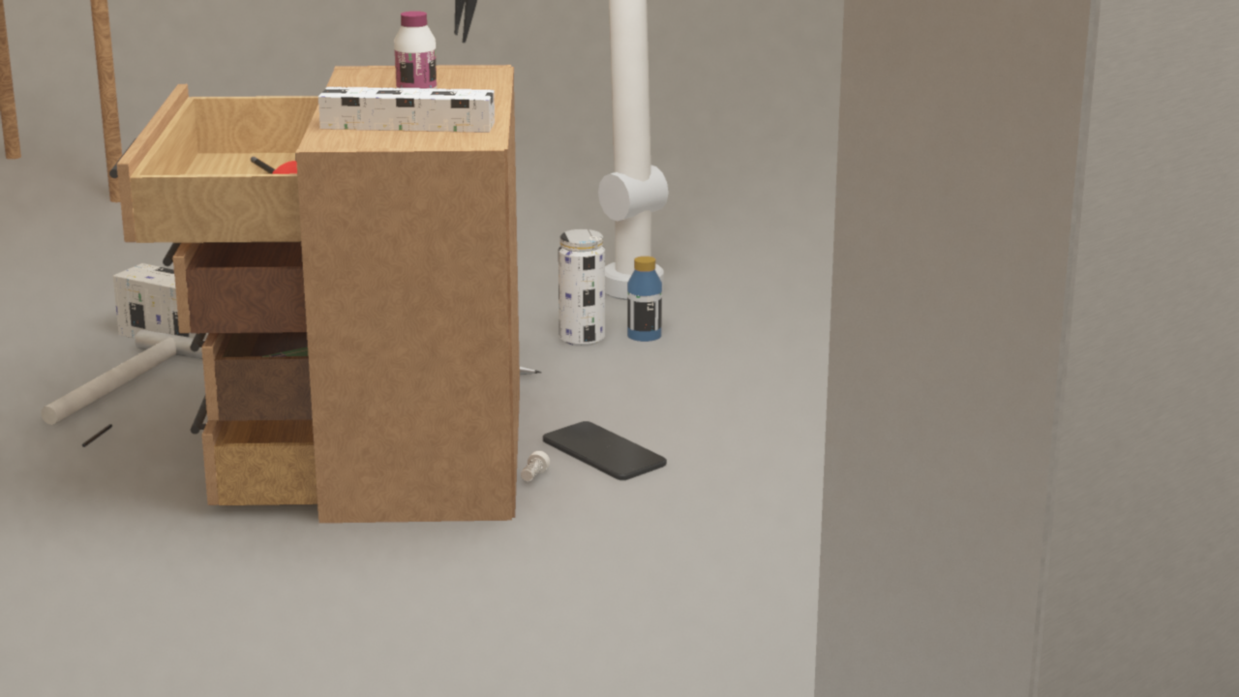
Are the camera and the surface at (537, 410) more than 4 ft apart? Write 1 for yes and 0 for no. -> 1
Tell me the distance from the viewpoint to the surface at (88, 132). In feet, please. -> 12.3 ft.
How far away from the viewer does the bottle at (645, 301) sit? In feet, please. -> 8.8 ft.
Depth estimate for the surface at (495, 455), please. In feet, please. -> 7.0 ft.
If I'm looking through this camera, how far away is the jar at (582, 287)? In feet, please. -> 8.7 ft.
